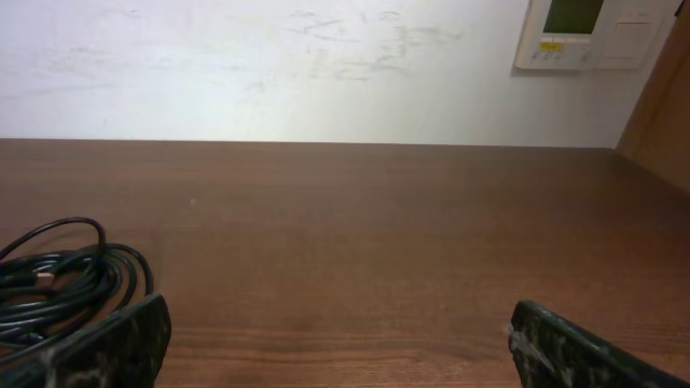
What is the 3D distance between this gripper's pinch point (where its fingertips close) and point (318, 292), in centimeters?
23.9

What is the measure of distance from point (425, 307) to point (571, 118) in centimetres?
51.5

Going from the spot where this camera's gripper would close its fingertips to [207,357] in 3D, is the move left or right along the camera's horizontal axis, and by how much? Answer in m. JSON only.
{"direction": "left", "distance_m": 0.102}

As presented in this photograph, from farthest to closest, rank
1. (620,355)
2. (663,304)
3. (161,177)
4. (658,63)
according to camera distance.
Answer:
(658,63) > (161,177) > (663,304) > (620,355)

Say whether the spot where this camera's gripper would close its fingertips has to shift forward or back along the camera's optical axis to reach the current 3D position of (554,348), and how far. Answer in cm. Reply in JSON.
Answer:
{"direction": "back", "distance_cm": 1.9}

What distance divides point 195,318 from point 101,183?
11.89 inches

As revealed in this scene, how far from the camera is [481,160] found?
1.944ft

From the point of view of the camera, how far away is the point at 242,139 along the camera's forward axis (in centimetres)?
61.5

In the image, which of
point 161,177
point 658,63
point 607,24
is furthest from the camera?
point 658,63

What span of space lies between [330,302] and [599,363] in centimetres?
26.7

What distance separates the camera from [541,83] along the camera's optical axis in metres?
0.588

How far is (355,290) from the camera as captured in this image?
0.328 metres

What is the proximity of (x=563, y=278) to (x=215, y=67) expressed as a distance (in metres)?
0.548

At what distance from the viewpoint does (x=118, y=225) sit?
39.9 cm

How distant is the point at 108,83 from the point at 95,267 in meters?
0.372

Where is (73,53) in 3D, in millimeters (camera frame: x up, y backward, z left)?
(213, -529, 409)

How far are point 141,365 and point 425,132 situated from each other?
0.594 meters

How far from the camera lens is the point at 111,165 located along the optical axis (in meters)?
0.523

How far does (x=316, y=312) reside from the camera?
30.5 cm

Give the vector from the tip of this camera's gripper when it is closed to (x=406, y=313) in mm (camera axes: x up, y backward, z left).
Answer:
(-71, -213, -58)

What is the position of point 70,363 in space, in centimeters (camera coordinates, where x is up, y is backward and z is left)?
(-3.1, -6.2, 4.9)

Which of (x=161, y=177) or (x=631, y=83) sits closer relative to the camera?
(x=161, y=177)

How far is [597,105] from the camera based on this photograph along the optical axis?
2.008 ft

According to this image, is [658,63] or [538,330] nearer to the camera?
[538,330]

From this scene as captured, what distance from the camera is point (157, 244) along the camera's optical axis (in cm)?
37.4

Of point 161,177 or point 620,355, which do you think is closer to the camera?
point 620,355

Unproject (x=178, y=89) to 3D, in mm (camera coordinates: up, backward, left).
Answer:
(167, -565, 265)
